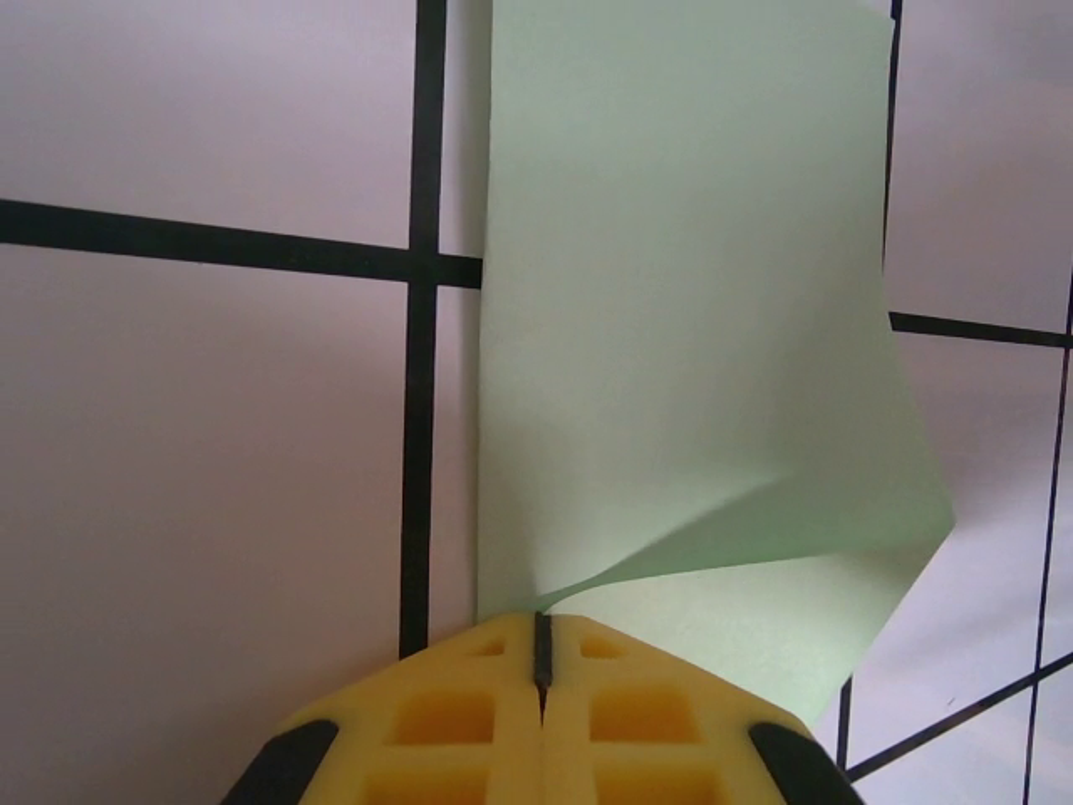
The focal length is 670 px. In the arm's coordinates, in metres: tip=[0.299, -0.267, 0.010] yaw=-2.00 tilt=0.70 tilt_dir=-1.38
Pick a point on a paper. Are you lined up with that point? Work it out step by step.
Paper: at (710, 477)
Going straight down, the gripper lands at: (532, 640)
Error right in the picture ≈ 0.034 m
Error up in the picture ≈ 0.021 m
Picture right, in the arm's axes = (cos(yaw), sin(yaw)) = (cos(-2.00), sin(-2.00)) = (-0.416, -0.909)
Picture up, in the arm's axes = (-sin(yaw), cos(yaw)) = (0.909, -0.416)
Move = error right × picture right + error up × picture up = 0.034 × (-0.416, -0.909) + 0.021 × (0.909, -0.416) = (0.005, -0.040) m
New position = tip + move = (0.299, -0.267) + (0.005, -0.040) = (0.304, -0.307) m
Length of the move = √(0.005² + (-0.040)²) = 0.040 m
Lined up (within 0.02 m)? 0.040 ≥ 0.02, so no
